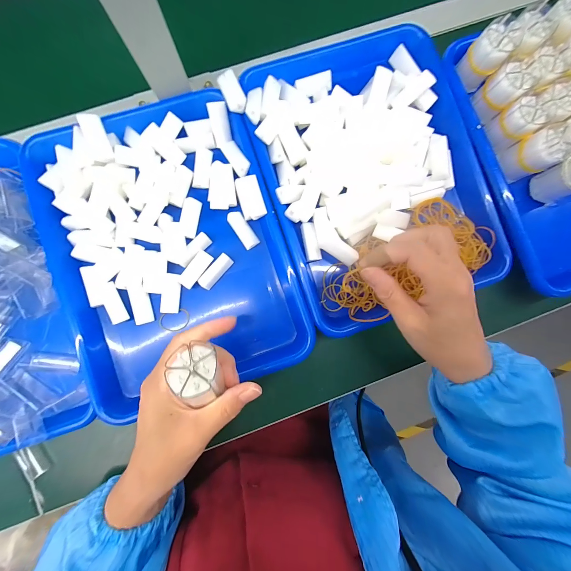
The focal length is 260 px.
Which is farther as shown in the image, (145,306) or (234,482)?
(145,306)

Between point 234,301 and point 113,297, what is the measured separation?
0.13 metres

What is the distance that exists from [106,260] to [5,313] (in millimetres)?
122

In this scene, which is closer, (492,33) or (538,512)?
(538,512)

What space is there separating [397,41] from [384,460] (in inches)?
19.72

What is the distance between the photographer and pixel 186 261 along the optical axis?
299 mm

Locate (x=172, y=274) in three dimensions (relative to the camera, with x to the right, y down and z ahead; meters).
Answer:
(-0.130, -0.012, 0.294)

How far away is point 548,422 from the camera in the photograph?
189 millimetres

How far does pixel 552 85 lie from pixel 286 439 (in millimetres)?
511

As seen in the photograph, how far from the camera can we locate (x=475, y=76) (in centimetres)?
30.8

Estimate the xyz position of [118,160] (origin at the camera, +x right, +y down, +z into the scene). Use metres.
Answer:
(-0.189, -0.142, 0.289)

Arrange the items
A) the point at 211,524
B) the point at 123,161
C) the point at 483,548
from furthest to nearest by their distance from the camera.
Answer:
the point at 123,161, the point at 211,524, the point at 483,548

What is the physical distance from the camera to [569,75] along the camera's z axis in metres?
0.27

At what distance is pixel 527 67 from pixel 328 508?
18.57 inches

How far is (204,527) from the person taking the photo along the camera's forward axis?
209 mm

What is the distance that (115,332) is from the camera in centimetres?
29.4

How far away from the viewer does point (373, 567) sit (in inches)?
6.24

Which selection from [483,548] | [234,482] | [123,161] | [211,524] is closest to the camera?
[483,548]

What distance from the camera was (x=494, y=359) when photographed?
21.9cm

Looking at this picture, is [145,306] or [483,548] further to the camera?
[145,306]

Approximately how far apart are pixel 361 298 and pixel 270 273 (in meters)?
0.12

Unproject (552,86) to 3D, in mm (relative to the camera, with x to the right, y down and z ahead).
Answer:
(286, -213, 273)

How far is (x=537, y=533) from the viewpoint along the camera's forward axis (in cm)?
20.6
